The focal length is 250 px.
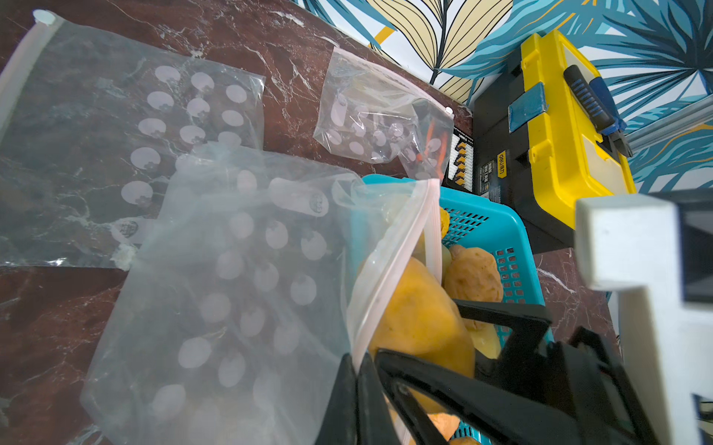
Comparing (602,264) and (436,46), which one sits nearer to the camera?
(602,264)

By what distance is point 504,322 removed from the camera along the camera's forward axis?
0.506ft

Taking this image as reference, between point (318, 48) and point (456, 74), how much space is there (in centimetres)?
32.2

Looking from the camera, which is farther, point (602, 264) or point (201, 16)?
point (201, 16)

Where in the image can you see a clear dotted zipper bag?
(239,270)

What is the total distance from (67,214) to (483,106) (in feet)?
2.181

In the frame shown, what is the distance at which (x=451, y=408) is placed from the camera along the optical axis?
0.341 ft

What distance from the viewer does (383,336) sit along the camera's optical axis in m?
0.127

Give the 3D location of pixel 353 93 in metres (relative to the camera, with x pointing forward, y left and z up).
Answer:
(0.428, 0.004, 0.206)

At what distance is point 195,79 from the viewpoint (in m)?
0.316

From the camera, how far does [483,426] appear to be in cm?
9.5

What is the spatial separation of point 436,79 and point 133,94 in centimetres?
55.7

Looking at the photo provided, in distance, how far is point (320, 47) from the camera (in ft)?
1.434

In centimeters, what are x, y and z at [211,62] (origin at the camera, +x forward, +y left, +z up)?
(33.4, 19.3, 20.0)

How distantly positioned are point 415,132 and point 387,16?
0.226 meters

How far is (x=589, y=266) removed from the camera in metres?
0.098

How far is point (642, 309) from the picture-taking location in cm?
8.5

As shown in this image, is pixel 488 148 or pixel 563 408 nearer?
pixel 563 408
